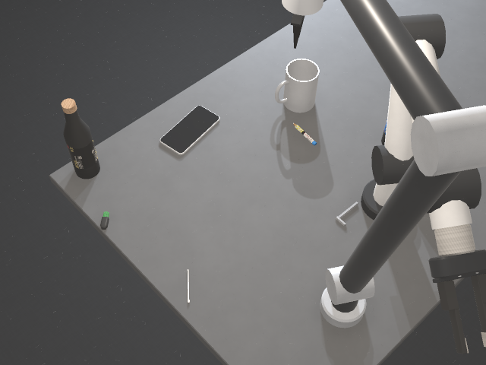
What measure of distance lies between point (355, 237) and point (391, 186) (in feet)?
0.480

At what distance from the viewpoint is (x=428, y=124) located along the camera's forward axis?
70.9 cm

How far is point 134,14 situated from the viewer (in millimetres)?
3336

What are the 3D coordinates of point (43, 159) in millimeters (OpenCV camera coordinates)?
(-860, -100, 2756)

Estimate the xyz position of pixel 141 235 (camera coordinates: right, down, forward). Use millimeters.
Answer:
(-230, 120, 1451)

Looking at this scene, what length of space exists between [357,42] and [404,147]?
62.2 cm

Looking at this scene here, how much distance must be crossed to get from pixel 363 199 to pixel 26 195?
1.651 meters

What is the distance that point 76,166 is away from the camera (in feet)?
4.960

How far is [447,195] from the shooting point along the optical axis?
3.495 ft

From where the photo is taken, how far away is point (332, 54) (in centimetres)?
181.8

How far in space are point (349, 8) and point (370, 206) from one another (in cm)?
63.6

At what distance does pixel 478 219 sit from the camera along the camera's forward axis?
58.61 inches

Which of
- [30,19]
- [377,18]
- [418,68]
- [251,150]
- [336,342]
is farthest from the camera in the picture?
[30,19]

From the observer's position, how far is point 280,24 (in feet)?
10.840

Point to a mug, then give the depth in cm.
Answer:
(299,90), 161.7 cm

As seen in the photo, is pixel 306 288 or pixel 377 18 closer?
pixel 377 18

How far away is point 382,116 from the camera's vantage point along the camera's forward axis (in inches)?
66.03

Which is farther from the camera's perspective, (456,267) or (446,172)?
(456,267)

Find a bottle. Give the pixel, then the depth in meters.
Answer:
[80,142], 1.437 meters
